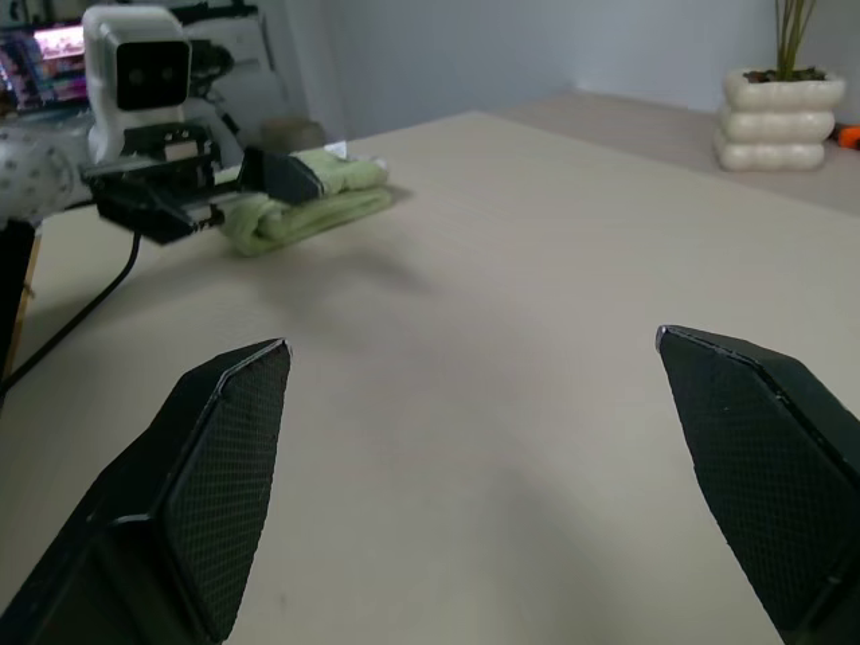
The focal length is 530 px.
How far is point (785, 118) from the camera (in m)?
0.47
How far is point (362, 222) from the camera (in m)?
0.49
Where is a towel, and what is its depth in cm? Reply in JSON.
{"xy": [261, 225], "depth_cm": 44.2}
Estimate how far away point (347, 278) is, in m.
0.40
